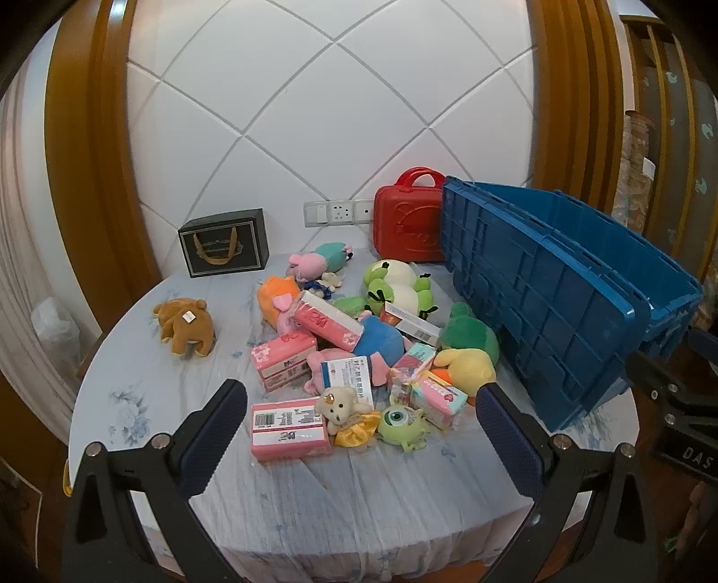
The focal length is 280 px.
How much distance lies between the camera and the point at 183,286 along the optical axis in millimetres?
596

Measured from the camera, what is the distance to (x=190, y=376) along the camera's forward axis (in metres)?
0.37

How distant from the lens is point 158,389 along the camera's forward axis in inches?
13.57

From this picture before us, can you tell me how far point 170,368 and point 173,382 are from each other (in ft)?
0.12

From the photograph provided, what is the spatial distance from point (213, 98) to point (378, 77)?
1.265ft

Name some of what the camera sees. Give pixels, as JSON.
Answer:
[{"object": "blue plush", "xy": [382, 341]}, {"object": "long pink box", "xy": [326, 319]}, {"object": "red case", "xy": [411, 219]}, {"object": "green-and-white frog plush", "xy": [400, 287]}, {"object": "green one-eyed monster toy", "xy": [397, 419]}, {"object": "brown plush animal", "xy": [186, 328]}]

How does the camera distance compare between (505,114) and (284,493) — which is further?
(505,114)

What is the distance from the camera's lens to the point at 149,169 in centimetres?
49.8

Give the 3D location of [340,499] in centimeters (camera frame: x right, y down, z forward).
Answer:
(-1.7, 19.6, 22.5)

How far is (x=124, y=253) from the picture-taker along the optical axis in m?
0.56

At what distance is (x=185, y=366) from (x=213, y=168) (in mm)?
466

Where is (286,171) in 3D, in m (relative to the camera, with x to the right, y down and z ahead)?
(-0.170, -0.314, 0.588)

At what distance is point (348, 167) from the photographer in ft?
1.99

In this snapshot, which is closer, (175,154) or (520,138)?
(175,154)

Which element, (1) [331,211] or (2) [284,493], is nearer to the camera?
(2) [284,493]

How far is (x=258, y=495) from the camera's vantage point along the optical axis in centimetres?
22.5

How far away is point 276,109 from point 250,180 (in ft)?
0.61

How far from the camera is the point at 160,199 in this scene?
1.819 ft
